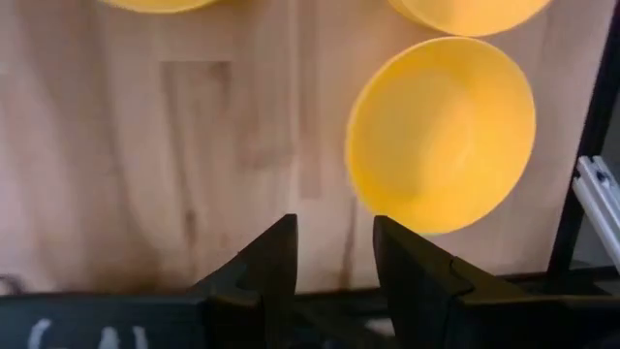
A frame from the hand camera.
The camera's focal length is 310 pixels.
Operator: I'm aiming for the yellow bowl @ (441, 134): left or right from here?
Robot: Pretty sure it's right.
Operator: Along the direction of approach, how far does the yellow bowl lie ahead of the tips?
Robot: About 14.8 centimetres, forward only.
